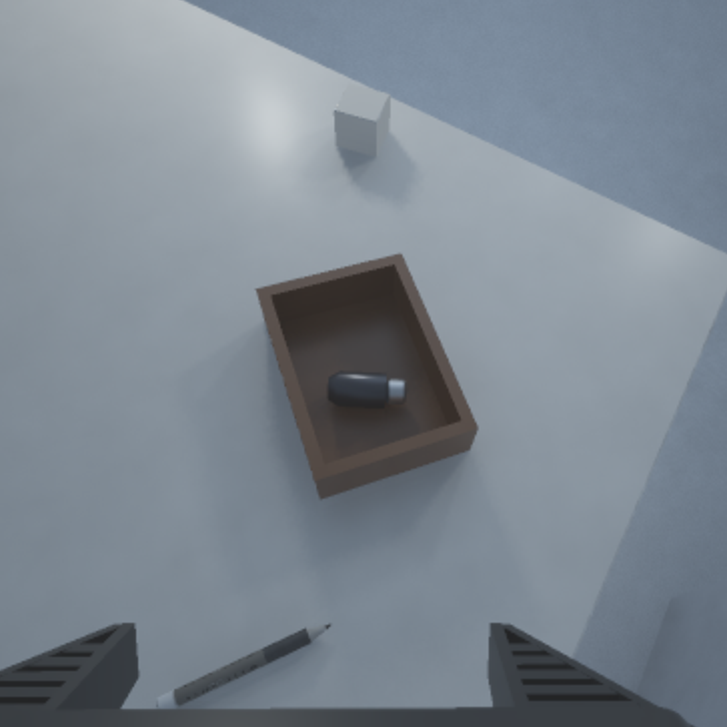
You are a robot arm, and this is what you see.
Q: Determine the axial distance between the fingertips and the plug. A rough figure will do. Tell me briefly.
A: It's 28 cm.
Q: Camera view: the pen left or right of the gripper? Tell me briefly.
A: From what I can see, left.
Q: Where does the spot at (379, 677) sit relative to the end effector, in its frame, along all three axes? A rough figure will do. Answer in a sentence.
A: Move the gripper 0 cm to the right, 14 cm down and 20 cm forward.
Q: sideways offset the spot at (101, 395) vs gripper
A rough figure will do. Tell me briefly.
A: Approximately 18 cm to the left.
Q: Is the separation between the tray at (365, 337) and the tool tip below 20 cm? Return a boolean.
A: false
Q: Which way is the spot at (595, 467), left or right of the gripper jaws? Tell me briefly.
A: Confirmed: right.
